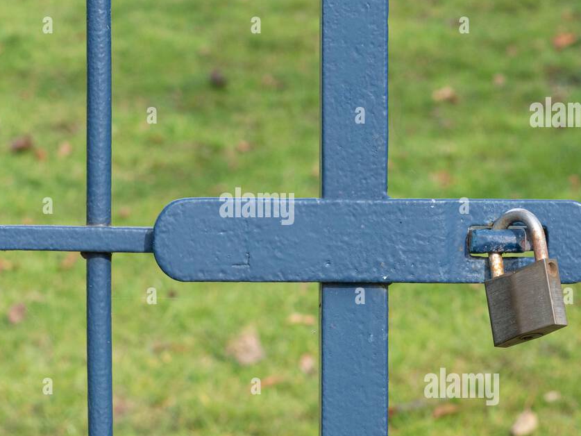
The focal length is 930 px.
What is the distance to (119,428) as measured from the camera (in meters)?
2.87

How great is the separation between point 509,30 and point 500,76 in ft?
2.18

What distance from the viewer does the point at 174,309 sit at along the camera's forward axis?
11.3ft

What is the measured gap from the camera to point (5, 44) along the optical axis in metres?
5.63

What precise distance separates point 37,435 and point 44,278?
95 cm

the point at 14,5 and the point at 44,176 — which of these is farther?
the point at 14,5

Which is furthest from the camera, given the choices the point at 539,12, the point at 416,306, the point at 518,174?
the point at 539,12

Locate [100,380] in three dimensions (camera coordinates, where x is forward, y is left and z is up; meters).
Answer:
(1.27, 0.26, -0.23)

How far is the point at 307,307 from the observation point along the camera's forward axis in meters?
3.53

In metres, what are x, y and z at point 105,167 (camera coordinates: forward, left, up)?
(1.29, 0.26, 0.07)

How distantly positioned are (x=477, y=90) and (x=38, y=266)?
2547 millimetres

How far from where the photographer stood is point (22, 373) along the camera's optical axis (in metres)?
3.11

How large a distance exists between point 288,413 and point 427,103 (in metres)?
2.44

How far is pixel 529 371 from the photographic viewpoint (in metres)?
3.11

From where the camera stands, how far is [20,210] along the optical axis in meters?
3.99

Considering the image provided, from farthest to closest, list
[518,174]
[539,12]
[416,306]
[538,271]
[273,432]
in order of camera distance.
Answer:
[539,12], [518,174], [416,306], [273,432], [538,271]

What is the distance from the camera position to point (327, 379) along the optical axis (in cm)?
126

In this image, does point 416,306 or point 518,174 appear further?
point 518,174

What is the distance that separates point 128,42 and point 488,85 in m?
2.15

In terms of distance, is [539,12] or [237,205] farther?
[539,12]

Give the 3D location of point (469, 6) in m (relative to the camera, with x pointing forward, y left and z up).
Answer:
(5.98, -1.13, 1.34)

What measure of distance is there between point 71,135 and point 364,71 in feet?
11.9

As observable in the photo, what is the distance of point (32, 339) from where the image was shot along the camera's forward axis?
10.8ft
